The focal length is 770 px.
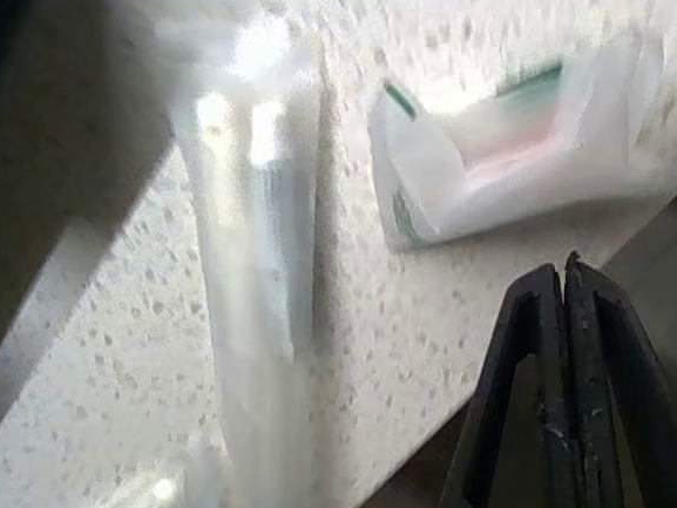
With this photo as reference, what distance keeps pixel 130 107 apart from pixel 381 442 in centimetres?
13.3

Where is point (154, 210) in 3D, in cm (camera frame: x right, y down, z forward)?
(-5.3, -1.2, 24.6)

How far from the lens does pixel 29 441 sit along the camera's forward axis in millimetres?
301

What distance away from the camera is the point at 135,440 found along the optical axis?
0.953 ft

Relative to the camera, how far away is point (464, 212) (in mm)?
179

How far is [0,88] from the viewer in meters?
0.238

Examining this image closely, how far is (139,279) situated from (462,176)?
122 millimetres

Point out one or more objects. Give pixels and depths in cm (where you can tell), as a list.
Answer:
- long clear-wrapped stick (254, 283)
- counter (406, 343): 24.7 cm
- green label (510, 148): 18.5 cm

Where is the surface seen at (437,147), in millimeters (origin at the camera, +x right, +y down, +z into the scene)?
(23, -25, 182)

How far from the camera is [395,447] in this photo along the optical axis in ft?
0.880

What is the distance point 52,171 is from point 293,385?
9.5 cm

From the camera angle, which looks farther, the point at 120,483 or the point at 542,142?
the point at 120,483

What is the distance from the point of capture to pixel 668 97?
7.68 inches

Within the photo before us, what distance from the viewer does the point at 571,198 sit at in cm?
17.5

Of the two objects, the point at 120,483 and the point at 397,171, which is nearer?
the point at 397,171

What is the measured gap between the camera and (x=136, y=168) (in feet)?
0.788

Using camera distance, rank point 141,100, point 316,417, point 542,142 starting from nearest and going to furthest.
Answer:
point 542,142 < point 141,100 < point 316,417

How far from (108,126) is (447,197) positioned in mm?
107
